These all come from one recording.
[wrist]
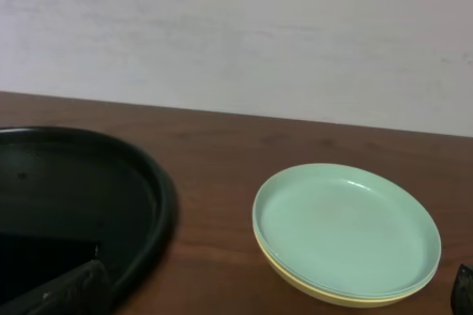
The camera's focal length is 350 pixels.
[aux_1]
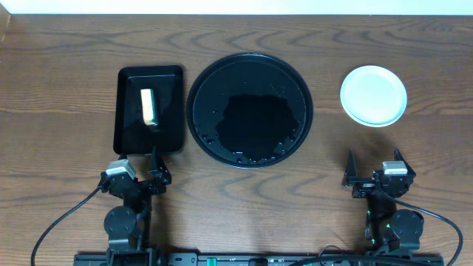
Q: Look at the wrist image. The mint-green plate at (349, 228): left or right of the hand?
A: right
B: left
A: A
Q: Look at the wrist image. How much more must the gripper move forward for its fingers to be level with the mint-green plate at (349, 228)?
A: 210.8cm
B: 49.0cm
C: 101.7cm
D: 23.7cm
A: D
